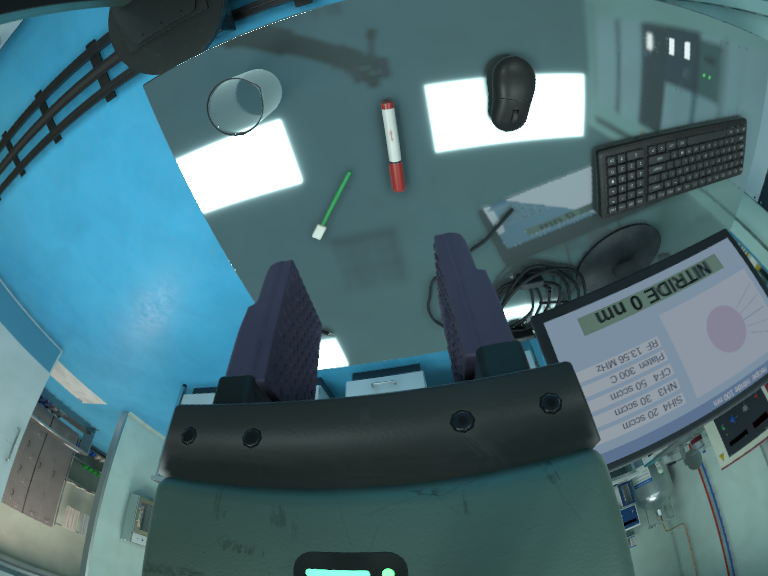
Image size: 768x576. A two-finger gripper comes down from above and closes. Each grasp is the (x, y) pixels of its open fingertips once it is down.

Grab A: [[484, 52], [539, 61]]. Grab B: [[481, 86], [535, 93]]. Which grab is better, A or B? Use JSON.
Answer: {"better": "B", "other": "slips"}

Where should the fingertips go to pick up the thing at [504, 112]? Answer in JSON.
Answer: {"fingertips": [[480, 92], [537, 90]]}

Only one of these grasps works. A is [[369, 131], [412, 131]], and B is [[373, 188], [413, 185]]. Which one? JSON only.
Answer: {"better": "A", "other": "off_balance"}

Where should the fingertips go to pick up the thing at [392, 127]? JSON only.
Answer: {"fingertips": [[379, 147], [407, 144]]}

